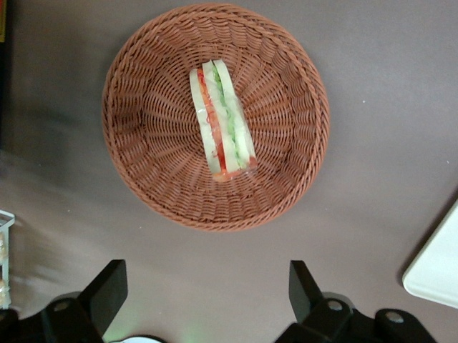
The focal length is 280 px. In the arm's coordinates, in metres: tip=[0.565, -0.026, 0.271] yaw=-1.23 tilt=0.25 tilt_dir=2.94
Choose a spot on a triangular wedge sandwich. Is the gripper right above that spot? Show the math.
Triangular wedge sandwich: at (220, 120)
Where the gripper would land: (235, 176)
Gap right in the image: about -0.021 m
Gap up in the image: about 0.052 m
Image right, in the arm's axes = (cos(yaw), sin(yaw)) = (cos(-1.23), sin(-1.23)) = (0.334, -0.942)
Image up, in the arm's axes = (-sin(yaw), cos(yaw)) = (0.942, 0.334)
Move = gap right * image right + gap up * image up = -0.021 * (0.334, -0.942) + 0.052 * (0.942, 0.334) = (0.042, 0.037) m
New position = tip + move = (0.565, -0.026) + (0.042, 0.037) = (0.607, 0.011) m
Distance to move = sqrt(0.042^2 + 0.037^2) = 0.056 m
Lined up (within 0.02 m)? 0.056 >= 0.02, so no
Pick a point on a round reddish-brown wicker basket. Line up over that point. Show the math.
Round reddish-brown wicker basket: at (137, 171)
Where the gripper would land: (235, 176)
Gap right in the image: about -0.155 m
Gap up in the image: about -0.035 m
Image right, in the arm's axes = (cos(yaw), sin(yaw)) = (cos(-1.23), sin(-1.23)) = (0.334, -0.942)
Image up, in the arm's axes = (-sin(yaw), cos(yaw)) = (0.942, 0.334)
Move = gap right * image right + gap up * image up = -0.155 * (0.334, -0.942) + (-0.035) * (0.942, 0.334) = (-0.085, 0.134) m
New position = tip + move = (0.565, -0.026) + (-0.085, 0.134) = (0.480, 0.108) m
Distance to move = sqrt((-0.085)^2 + 0.134^2) = 0.159 m
Lined up already (within 0.02 m)? 0.159 >= 0.02, so no
